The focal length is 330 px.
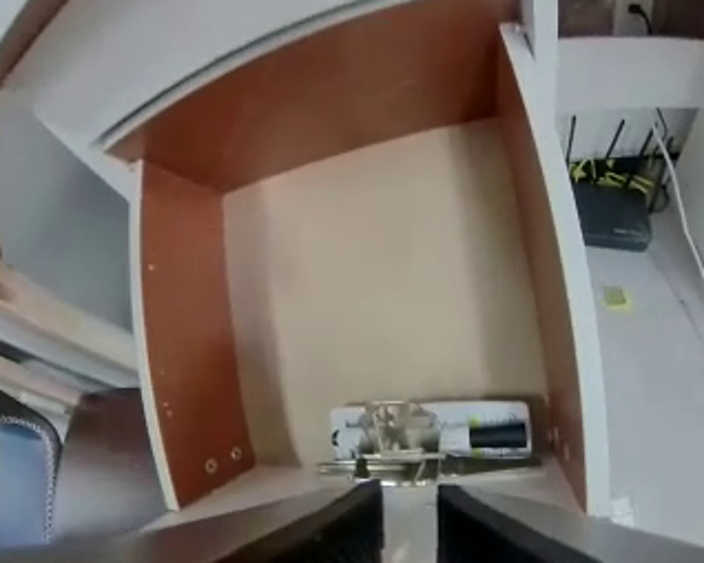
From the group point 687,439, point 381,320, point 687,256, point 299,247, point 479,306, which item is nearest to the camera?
point 479,306

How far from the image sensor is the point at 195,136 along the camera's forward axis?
23.4 cm

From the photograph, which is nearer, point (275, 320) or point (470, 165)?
point (470, 165)

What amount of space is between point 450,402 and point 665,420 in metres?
0.594

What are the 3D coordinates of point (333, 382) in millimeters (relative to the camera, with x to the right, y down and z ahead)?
(-17, 83, 271)

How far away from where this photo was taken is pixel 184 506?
210mm

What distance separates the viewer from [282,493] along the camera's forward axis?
0.221m

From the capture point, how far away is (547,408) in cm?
21.0

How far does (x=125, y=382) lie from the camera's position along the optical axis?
39.7 centimetres

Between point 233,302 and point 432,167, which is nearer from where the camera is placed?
point 432,167

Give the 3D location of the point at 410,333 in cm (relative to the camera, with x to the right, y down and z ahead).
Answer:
(4.5, 4.0, 25.3)

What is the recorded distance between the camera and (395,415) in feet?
0.770

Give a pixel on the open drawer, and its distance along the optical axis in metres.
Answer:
(180, 322), 0.257 metres

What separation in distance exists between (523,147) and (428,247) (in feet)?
0.344

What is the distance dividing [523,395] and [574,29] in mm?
598

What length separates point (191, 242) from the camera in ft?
0.933

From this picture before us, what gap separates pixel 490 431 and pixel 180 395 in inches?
9.12

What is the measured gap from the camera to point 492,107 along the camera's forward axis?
233 millimetres
